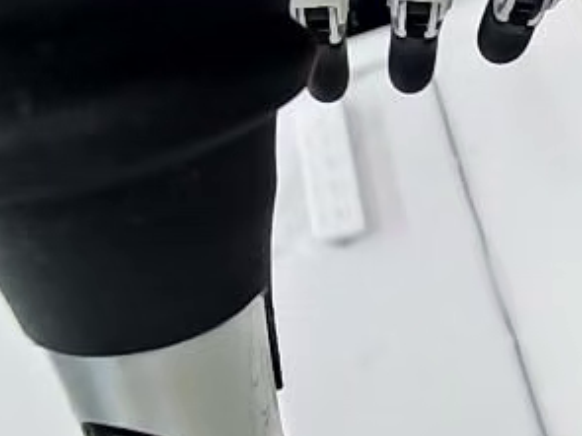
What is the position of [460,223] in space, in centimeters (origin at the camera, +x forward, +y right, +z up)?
(68.0, 19.5, -0.7)

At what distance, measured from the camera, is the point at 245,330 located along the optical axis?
0.07 m

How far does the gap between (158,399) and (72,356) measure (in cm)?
1.1

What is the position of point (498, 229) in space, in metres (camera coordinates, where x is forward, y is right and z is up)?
(0.514, 0.181, -0.010)

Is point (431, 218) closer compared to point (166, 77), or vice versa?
point (166, 77)

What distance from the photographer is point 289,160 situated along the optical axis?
0.77m

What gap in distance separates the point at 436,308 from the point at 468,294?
0.125 ft

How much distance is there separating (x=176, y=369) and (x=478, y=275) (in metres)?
0.63

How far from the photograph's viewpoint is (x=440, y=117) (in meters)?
0.71

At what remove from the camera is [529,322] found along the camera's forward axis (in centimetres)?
51.9

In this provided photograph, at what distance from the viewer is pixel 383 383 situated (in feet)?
2.11

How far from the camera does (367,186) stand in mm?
723

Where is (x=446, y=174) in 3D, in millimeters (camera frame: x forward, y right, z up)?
(703, 185, 51)

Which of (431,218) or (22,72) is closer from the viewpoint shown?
(22,72)

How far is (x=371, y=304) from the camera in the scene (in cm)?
67.2

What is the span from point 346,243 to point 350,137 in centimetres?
14.5

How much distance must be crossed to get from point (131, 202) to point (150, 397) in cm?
2.4

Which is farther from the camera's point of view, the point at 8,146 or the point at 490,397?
the point at 490,397

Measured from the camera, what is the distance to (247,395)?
0.241 ft

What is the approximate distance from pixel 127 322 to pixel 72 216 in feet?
0.04

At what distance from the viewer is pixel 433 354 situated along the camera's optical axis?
2.105 feet
